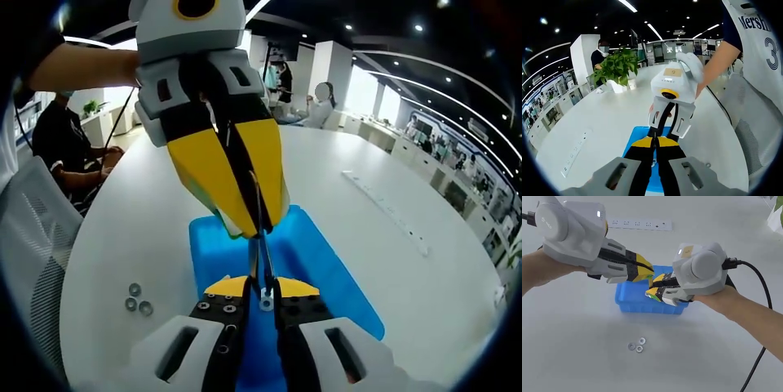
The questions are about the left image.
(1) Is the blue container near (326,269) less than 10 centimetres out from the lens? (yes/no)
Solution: No
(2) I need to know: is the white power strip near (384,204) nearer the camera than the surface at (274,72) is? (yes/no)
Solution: Yes
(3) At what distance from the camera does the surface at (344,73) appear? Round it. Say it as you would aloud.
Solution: Three hundred five centimetres
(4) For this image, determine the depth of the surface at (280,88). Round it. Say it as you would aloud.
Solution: One hundred sixty-five centimetres
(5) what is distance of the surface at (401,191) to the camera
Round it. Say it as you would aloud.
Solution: Forty centimetres
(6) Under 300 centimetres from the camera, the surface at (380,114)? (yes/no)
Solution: No
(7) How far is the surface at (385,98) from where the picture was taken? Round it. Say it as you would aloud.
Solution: Three hundred seventy-eight centimetres
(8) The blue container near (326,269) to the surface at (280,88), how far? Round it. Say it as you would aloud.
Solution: Two hundred one centimetres
